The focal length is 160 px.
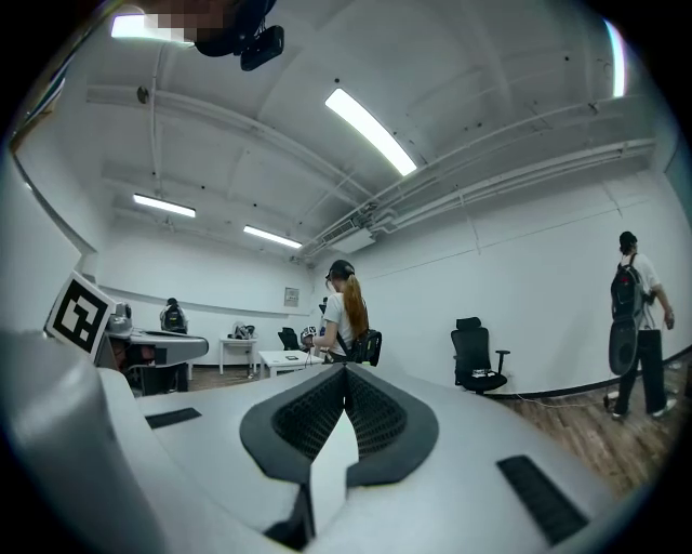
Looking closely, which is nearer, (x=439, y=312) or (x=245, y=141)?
(x=245, y=141)

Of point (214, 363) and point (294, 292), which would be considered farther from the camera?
point (294, 292)

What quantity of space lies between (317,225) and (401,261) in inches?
83.31

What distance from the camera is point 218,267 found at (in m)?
3.370

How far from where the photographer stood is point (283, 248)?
4368 millimetres

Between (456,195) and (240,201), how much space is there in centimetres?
378.4

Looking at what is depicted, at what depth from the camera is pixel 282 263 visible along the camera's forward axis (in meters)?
4.583

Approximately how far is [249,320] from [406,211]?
4.294 meters

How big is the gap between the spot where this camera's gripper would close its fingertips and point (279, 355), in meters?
2.179

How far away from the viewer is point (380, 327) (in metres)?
3.097

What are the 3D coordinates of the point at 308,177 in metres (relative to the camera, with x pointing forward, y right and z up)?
(2.312, -0.603, 1.631)

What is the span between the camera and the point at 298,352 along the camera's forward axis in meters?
2.239

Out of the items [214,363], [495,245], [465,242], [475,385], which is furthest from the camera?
[214,363]

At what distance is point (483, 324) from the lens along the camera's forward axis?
183.7cm

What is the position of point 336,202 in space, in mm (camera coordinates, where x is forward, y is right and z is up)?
(3102, -198, 1566)

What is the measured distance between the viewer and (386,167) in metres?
2.353

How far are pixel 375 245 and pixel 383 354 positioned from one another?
7.596 ft

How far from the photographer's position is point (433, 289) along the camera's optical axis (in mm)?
2504

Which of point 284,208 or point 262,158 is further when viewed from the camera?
point 284,208

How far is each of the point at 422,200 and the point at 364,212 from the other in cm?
111.1

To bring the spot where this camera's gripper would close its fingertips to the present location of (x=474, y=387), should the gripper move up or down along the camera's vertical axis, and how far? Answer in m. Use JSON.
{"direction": "down", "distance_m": 1.123}

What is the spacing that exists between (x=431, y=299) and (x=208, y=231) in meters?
5.031

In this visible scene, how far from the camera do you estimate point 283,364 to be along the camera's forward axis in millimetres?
1468

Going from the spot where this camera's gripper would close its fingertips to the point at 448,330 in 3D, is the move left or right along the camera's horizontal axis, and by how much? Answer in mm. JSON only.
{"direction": "right", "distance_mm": 1553}

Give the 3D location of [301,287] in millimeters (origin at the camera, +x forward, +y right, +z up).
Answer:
(4843, -1381, -208)

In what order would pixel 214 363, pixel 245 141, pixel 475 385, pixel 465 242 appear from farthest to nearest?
pixel 214 363
pixel 465 242
pixel 245 141
pixel 475 385

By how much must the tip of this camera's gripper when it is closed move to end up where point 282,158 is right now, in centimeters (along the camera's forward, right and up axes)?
(183.0, -91.1, 180.8)
